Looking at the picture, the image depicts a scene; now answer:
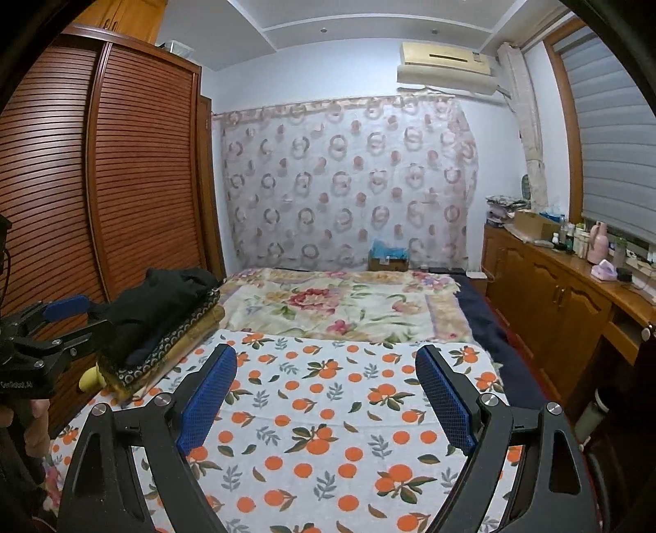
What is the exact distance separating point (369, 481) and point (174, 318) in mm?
383

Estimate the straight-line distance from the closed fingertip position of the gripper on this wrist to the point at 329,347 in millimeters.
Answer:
317

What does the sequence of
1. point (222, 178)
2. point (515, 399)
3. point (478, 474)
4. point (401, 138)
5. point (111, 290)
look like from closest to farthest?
point (478, 474)
point (515, 399)
point (111, 290)
point (401, 138)
point (222, 178)

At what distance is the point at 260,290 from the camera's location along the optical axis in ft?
4.37

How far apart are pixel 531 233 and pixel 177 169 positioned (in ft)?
6.93

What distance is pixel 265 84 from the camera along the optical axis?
1781 mm

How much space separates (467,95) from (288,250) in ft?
7.12

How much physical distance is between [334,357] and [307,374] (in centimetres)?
5.7

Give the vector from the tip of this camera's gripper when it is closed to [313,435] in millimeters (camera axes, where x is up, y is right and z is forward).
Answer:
(-152, -23, 141)

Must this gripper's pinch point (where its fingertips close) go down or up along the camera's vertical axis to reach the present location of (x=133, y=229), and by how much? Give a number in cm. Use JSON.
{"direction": "up", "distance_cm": 24.8}

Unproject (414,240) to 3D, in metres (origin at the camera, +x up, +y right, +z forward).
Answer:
(0.332, 0.697, 2.056)

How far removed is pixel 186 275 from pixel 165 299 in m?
0.08

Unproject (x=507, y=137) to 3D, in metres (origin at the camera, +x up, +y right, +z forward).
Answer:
(1.237, 1.536, 1.583)

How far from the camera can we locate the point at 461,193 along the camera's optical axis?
6.003 feet

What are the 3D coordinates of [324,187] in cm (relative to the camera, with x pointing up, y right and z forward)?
(77.3, -5.7, 205.2)

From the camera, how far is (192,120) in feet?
3.51

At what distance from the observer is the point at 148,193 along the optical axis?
88.7 centimetres

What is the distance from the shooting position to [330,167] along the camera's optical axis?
198.5 cm

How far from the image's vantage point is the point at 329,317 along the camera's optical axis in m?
1.05

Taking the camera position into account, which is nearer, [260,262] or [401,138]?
[401,138]

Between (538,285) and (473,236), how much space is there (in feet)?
2.97

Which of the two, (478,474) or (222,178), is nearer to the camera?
(478,474)

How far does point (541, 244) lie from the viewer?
3.838 ft

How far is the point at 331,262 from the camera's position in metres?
2.26

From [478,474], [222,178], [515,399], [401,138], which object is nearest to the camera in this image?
[478,474]

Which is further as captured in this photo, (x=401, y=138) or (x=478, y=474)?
(x=401, y=138)

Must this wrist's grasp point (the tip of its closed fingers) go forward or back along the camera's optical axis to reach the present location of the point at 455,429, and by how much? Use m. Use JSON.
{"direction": "back", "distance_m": 0.054}
